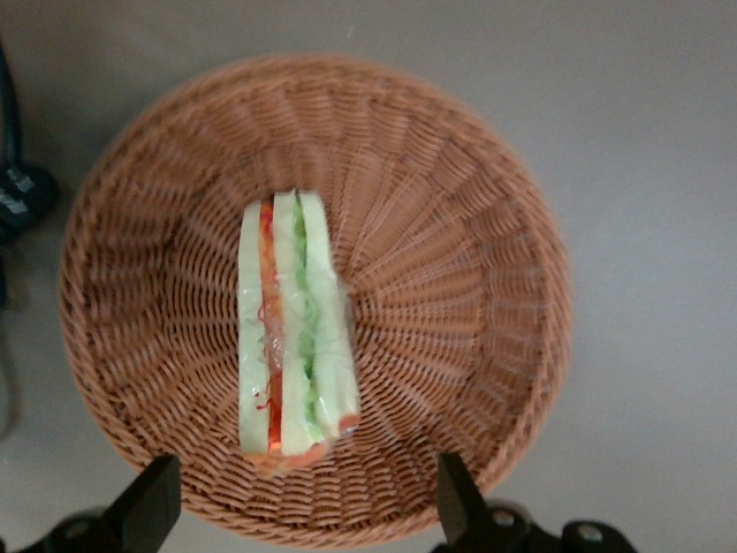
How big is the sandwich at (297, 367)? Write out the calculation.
Real size ≈ 15.1 cm
Opposite edges: (296, 192), (299, 467)
Size in the image = √((299 − 296)² + (467 − 192)²) = 275 px
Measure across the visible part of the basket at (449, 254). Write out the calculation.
Real size ≈ 27.9 cm
Opposite edges: (104, 429), (525, 173)
Size in the image = √((525 − 104)² + (429 − 173)²) = 493 px
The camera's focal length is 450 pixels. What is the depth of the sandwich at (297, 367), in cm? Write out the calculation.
Depth = focal length × real size ÷ size in the image = 450 × 15.1 ÷ 275 = 24.7 cm
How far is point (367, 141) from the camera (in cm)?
26.4
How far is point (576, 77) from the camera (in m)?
0.273
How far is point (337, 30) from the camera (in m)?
0.270
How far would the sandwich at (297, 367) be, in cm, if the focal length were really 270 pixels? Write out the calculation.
Depth = focal length × real size ÷ size in the image = 270 × 15.1 ÷ 275 = 14.8 cm
